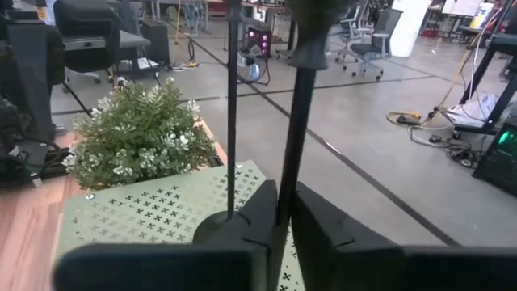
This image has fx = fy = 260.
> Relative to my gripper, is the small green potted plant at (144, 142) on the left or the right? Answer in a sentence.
Relative to the gripper, the small green potted plant at (144, 142) is on the left.
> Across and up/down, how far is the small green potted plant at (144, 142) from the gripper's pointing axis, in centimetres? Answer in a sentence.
To line the gripper up with the small green potted plant at (144, 142) in its own frame, it should move 15.2 cm to the left and 5.4 cm down.
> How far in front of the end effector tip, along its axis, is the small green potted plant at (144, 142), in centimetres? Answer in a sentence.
Along the gripper's pointing direction, the small green potted plant at (144, 142) lies ahead of the fingertips by 20.9 cm.
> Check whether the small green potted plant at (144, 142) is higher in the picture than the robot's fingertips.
Yes.
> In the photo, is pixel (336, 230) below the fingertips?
Yes.
